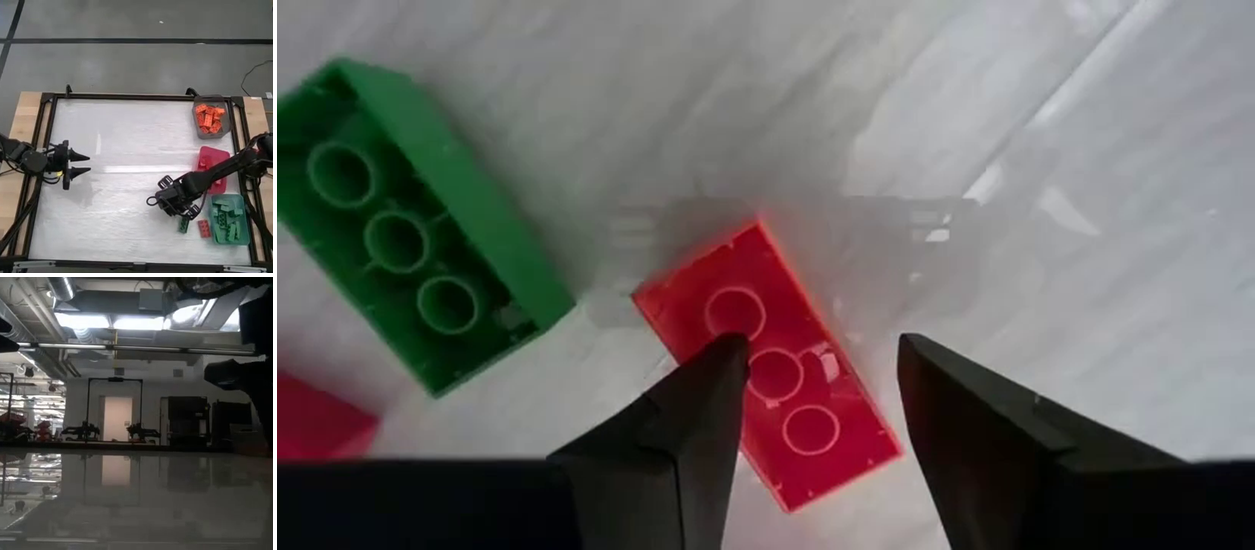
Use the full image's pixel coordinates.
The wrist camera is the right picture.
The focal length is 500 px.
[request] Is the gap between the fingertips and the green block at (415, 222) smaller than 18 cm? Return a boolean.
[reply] true
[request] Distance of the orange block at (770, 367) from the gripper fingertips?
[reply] 1.0 cm
